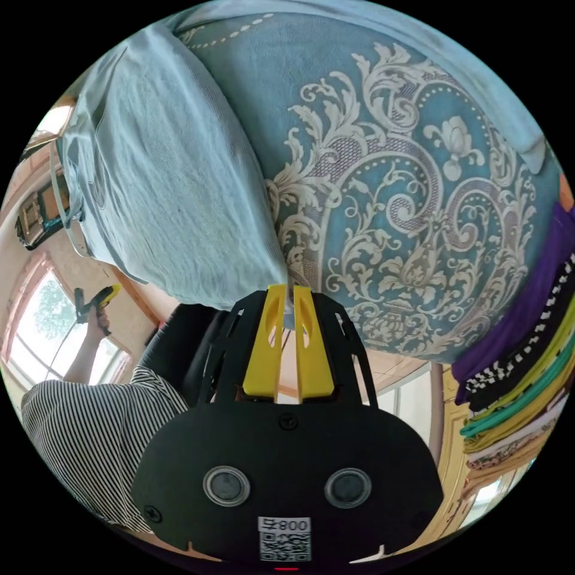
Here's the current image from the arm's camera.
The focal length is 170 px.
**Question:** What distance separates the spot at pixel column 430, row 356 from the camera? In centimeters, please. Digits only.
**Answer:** 27.5

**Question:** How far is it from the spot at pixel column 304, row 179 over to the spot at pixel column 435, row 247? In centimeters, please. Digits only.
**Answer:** 17.1

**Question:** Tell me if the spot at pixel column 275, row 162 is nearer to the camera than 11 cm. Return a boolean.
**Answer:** False

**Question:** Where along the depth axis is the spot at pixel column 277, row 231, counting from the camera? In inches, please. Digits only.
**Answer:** 8.3

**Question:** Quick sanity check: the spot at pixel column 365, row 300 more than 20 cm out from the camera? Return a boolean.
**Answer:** True

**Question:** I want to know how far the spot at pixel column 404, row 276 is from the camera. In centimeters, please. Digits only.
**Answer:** 19.1

